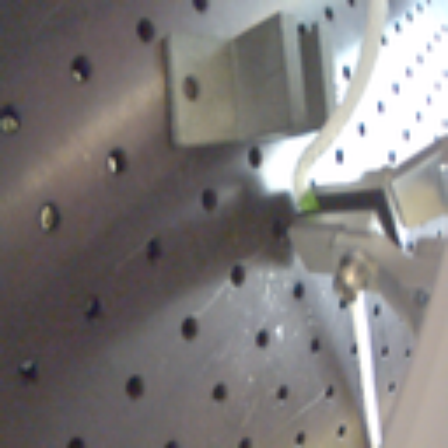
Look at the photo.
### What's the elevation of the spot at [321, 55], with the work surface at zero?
2.8 cm

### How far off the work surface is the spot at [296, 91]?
2.9 cm

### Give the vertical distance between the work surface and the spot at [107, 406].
0.0 cm

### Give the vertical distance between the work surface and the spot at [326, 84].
2.8 cm

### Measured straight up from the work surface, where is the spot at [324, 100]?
2.7 cm

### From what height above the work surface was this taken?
10.9 cm

